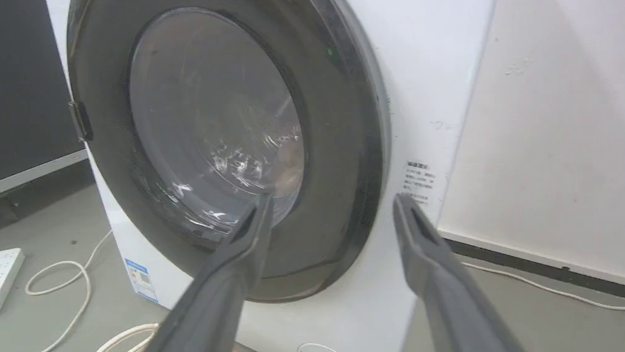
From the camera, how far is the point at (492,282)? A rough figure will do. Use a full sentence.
Along the camera's viewing axis, the point at (492,282) is 0.81m out.
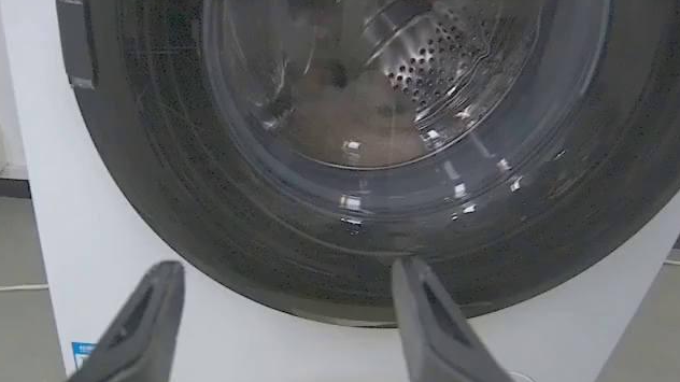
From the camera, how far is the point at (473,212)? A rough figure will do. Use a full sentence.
Along the camera's viewing axis, the point at (473,212) is 0.47m out.
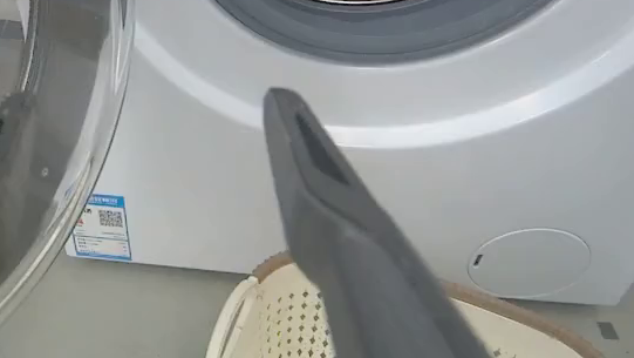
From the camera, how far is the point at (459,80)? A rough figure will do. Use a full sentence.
Along the camera's viewing axis, the point at (459,80) is 0.53m out.
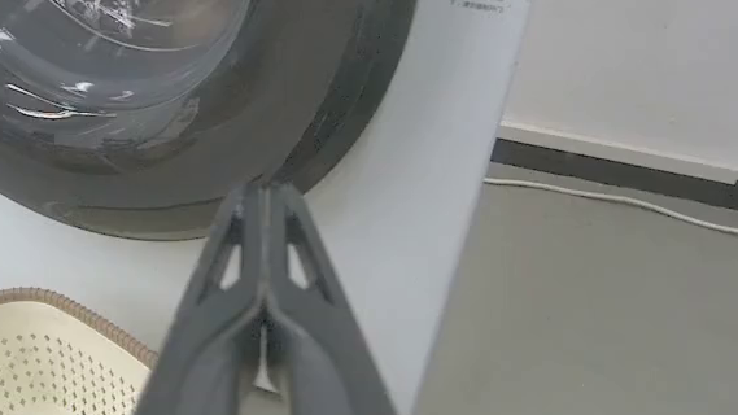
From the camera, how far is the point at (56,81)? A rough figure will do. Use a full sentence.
Along the camera's viewing axis, the point at (56,81) is 0.48m out.
